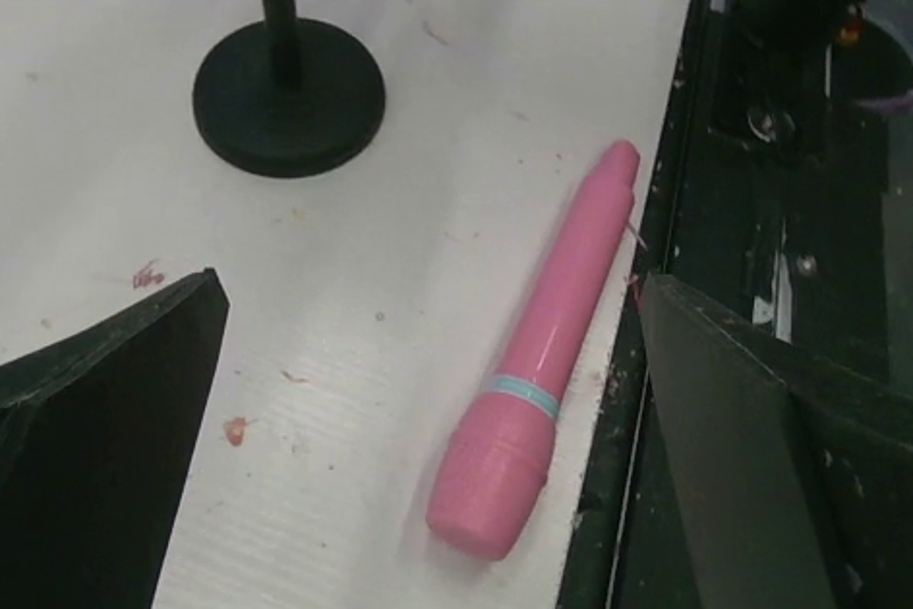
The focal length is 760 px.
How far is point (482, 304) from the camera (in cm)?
39.1
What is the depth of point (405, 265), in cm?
39.8
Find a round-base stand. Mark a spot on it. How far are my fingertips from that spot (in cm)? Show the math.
Where the fingertips would meet: pixel (431, 296), depth ≈ 14.9 cm
Round-base stand: pixel (275, 132), depth ≈ 41.5 cm
Forward = object depth - fingertip depth = 41.5 - 14.9 = 26.6 cm
Right of the fingertips ≈ -9.7 cm
Down from the fingertips ≈ -5.6 cm
Straight-line distance = sqrt(forward^2 + right^2 + down^2) = sqrt(26.6^2 + (-9.7)^2 + (-5.6)^2) = 28.9 cm
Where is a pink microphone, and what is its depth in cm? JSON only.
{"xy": [494, 466], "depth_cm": 30.8}
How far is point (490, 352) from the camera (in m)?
0.38
